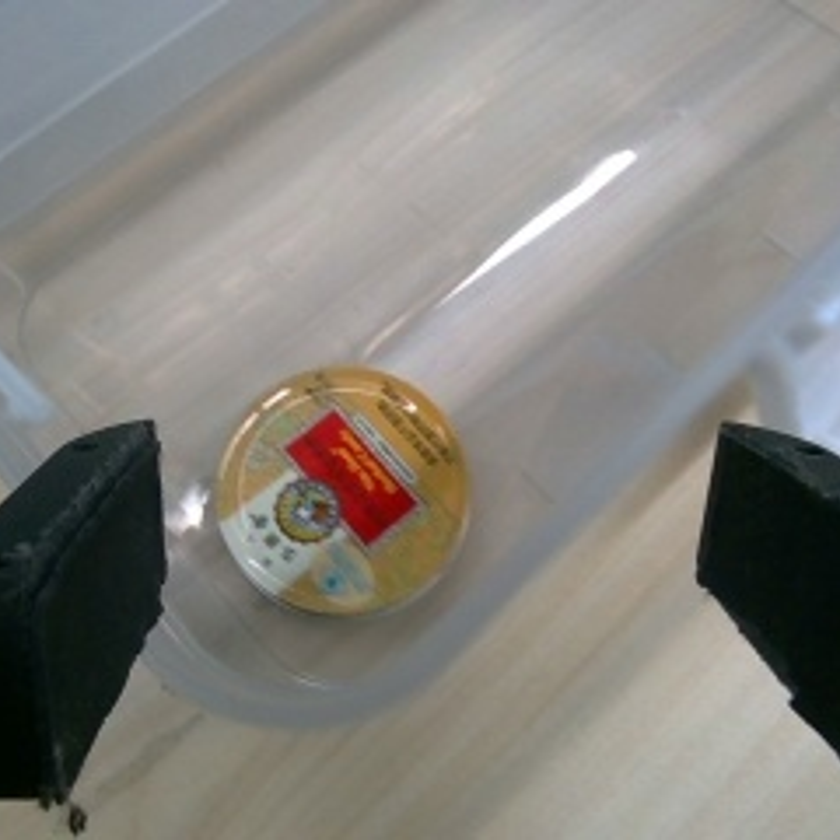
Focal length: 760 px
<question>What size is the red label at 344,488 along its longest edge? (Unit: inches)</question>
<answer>Around 1.3 in, longest side.</answer>
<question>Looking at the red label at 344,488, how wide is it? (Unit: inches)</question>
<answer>Something like 0.6 in.</answer>
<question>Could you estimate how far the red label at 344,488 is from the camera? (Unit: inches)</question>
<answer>The depth is 8.2 in.</answer>
